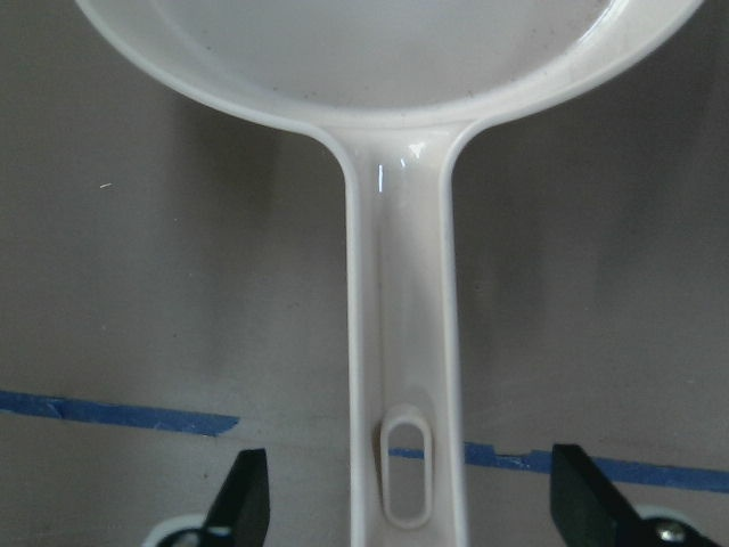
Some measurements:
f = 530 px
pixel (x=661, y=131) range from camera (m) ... 0.21
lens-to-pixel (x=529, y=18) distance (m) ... 0.20
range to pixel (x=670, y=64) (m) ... 0.20
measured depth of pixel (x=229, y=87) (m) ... 0.21
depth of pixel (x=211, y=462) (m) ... 0.24
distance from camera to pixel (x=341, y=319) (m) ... 0.22
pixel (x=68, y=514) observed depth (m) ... 0.24
